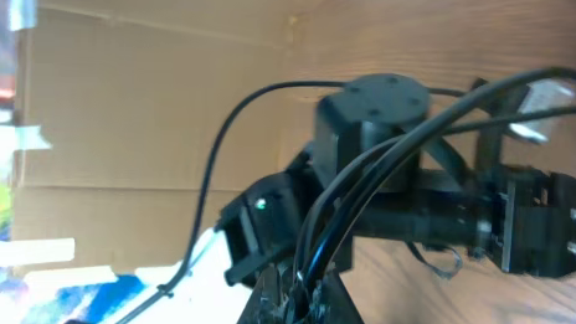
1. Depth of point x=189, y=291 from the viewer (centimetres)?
about 28.8cm
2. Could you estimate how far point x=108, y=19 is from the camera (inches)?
about 33.5in
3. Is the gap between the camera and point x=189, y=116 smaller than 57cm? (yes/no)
no
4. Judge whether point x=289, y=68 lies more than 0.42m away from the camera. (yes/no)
yes
